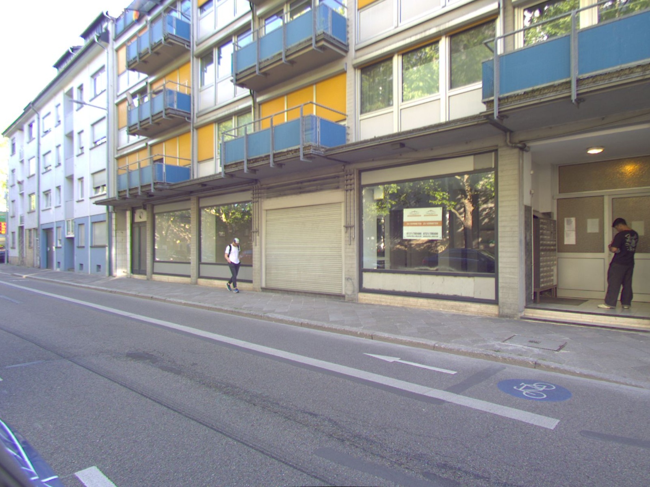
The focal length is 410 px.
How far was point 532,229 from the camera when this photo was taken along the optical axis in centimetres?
805

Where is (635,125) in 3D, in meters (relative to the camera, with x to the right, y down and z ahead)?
(5.19, -1.92, 6.60)

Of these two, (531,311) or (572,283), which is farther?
(572,283)

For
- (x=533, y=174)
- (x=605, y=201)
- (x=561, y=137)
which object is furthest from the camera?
(x=605, y=201)

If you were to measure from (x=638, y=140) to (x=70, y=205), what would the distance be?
29592 mm

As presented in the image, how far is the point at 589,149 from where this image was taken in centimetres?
779

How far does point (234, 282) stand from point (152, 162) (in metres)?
8.75

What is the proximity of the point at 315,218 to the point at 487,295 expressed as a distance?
520 cm

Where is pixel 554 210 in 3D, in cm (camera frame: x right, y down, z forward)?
(540, -77, 934)

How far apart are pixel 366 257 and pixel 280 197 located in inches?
142

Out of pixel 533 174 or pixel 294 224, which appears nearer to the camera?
pixel 533 174

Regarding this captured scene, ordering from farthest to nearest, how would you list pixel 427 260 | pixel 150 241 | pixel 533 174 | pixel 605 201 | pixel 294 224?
pixel 427 260, pixel 150 241, pixel 294 224, pixel 605 201, pixel 533 174

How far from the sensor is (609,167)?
866 cm

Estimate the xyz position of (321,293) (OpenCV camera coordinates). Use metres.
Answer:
(-0.08, 1.35, 11.31)

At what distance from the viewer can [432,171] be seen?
897 cm

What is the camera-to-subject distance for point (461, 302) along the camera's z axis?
853 cm

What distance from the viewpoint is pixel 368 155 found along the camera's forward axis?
9.66 metres

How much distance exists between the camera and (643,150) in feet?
27.0

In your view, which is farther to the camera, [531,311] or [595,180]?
[595,180]

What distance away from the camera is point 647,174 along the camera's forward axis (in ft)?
27.0

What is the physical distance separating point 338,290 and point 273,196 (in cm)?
381

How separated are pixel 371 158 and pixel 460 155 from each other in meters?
2.30

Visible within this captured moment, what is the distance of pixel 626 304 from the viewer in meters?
7.44
